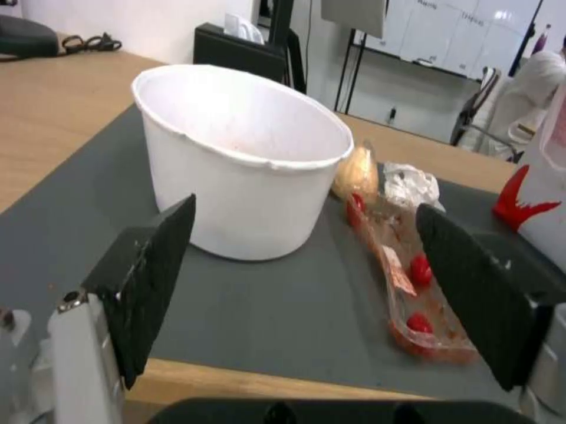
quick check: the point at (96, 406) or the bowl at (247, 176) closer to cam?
The point at (96, 406).

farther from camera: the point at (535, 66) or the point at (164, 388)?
The point at (535, 66).

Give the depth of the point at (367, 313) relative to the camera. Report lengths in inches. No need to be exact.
11 inches.

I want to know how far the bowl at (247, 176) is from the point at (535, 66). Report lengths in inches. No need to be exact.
90 inches.

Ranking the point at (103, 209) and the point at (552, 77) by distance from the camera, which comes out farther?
The point at (552, 77).

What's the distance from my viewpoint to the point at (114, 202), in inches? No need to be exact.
11 inches.

